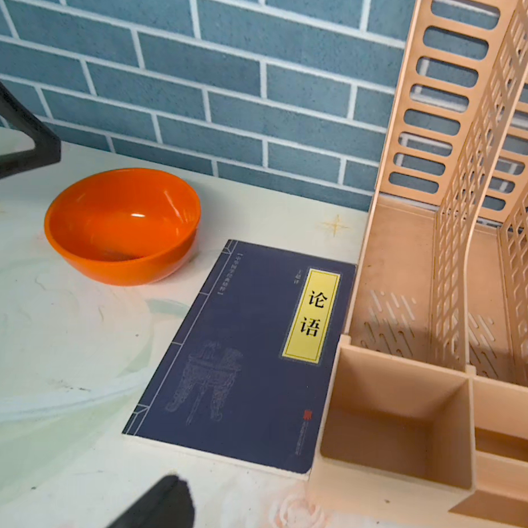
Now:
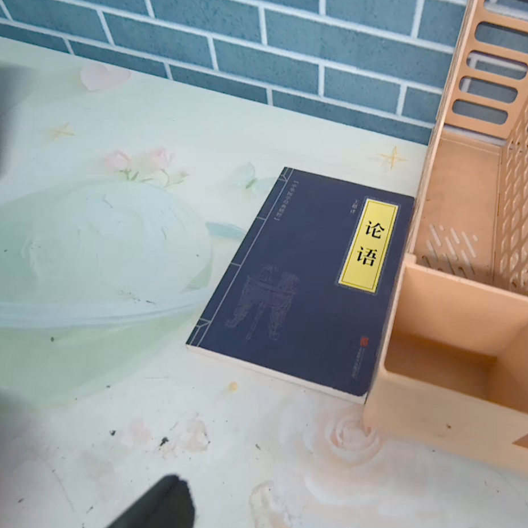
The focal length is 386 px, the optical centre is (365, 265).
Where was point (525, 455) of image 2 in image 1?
[461, 520]
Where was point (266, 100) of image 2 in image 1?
[211, 171]
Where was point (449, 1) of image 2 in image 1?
[379, 91]
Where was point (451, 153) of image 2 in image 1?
[389, 219]
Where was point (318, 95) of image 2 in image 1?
[262, 166]
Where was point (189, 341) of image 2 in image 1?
[125, 430]
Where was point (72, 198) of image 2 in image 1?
[0, 281]
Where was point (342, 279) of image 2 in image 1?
[285, 352]
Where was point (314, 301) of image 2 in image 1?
[258, 377]
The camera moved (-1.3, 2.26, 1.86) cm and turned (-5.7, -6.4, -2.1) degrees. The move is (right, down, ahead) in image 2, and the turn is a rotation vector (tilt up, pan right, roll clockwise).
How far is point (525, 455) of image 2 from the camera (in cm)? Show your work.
Same point in image 1: (461, 520)
Lens distortion: small, but non-square pixels can throw off triangulation
Estimated depth ≈ 22.6 cm
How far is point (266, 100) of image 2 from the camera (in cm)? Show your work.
Same point in image 1: (211, 171)
Lens distortion: small, but non-square pixels can throw off triangulation
Estimated depth ≈ 47.2 cm
